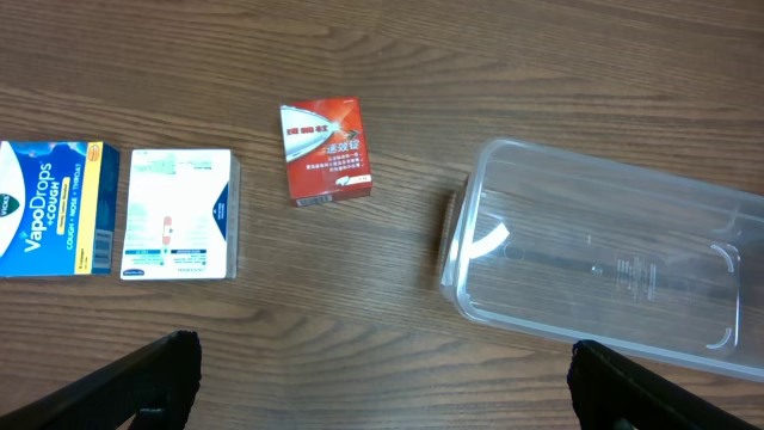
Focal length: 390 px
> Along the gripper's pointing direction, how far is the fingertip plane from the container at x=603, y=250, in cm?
25.2
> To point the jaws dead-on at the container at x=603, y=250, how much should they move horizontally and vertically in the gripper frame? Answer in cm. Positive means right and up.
21.4, -12.2
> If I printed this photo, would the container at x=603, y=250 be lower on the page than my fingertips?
no
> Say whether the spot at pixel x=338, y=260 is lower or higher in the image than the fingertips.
higher
